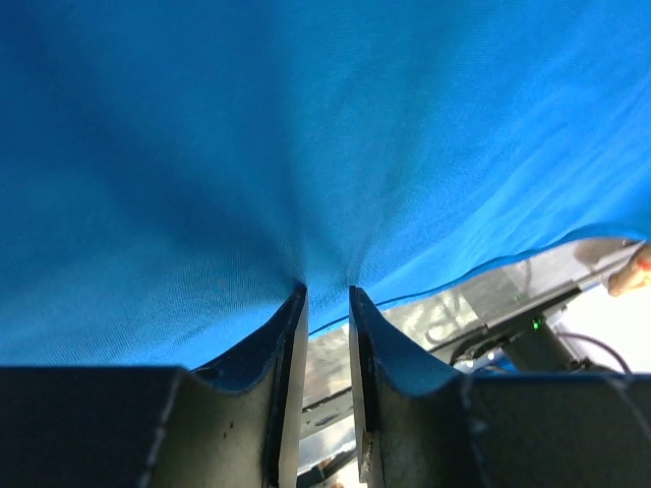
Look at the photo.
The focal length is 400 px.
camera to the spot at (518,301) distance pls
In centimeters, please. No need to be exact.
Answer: about 42 cm
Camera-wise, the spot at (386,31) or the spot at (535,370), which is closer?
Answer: the spot at (386,31)
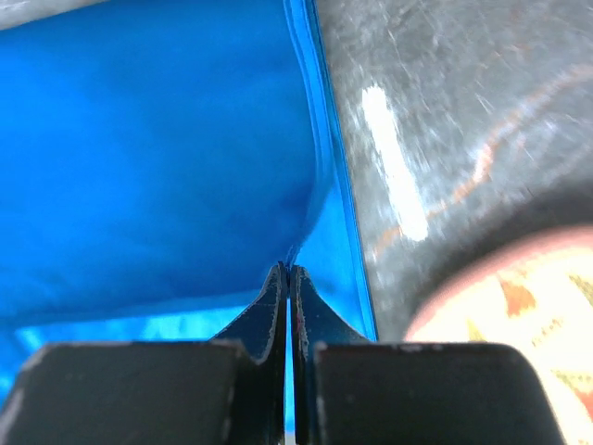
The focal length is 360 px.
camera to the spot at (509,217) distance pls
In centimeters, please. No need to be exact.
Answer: about 19 cm
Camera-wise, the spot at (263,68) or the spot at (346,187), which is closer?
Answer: the spot at (263,68)
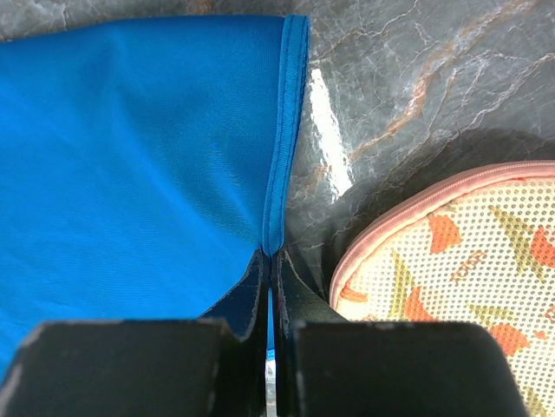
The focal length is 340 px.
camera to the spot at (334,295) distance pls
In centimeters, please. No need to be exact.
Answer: about 20 cm
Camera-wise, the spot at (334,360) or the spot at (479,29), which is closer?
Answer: the spot at (334,360)
